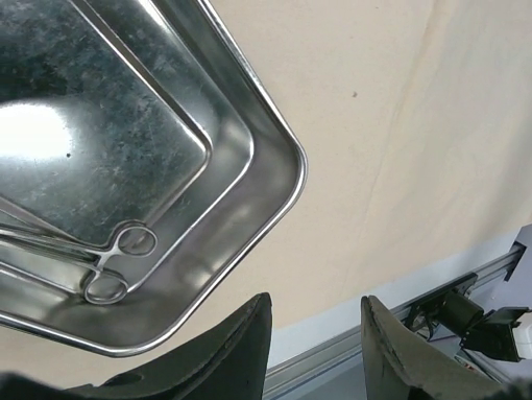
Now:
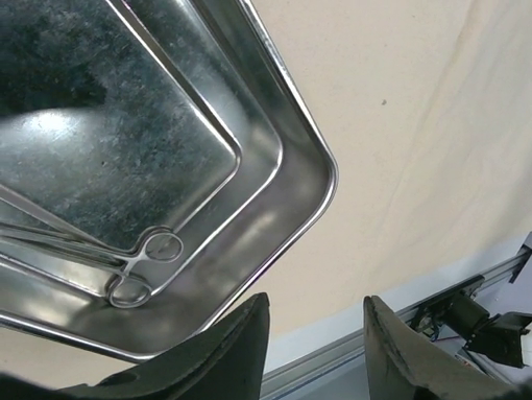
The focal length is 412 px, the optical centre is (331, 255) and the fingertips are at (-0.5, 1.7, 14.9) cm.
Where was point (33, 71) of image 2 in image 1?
out of view
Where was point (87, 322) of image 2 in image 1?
[62, 317]
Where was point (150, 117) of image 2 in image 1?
[114, 109]
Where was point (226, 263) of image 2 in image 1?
[202, 257]
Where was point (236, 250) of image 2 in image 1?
[212, 243]
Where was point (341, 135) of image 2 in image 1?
[313, 127]
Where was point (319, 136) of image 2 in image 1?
[285, 125]
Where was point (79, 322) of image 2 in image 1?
[55, 317]
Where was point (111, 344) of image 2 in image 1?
[85, 336]
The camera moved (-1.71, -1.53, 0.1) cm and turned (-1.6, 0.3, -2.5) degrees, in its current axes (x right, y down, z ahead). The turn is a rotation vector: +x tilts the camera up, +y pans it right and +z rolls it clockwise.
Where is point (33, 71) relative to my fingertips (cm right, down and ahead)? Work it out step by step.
Match in image 1: out of view, so can't triangulate
Estimated depth: about 15.6 cm
Right of the camera: about -11.5 cm
Down from the camera: about -7.1 cm
Offset = (right, down, depth) - fingertips = (-11.5, -7.1, 15.6) - (-0.5, 1.7, 14.9) = (-11.0, -8.8, 0.7) cm
Would the fingertips close on that exact spot? no
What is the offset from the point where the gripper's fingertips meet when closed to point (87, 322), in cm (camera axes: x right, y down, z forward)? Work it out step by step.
Match in image 1: (62, 317)
Lens distortion: small
Corrected for the turn = (62, 317) rotated by (1.6, -0.3, 2.5) degrees = (58, 294)
Parallax in x = 58 - 87 = -29 px
Pixels from centre = 58 - 331 = -273 px
Depth = (focal length * move right - pixels from centre * move ahead) / parallax = (412 * (-1.71) - (-273) * 0.1) / (-29) = (-704.52 - (-27.3)) / (-29) = -677.22 / (-29) = 23.4 cm
Right of the camera: about -14.1 cm
Down from the camera: about 3.8 cm
Offset = (right, down, depth) - fingertips = (-14.1, 3.8, 23.4) - (-0.5, 1.7, 14.9) = (-13.6, 2.1, 8.5) cm
Would the fingertips close on that exact spot? no
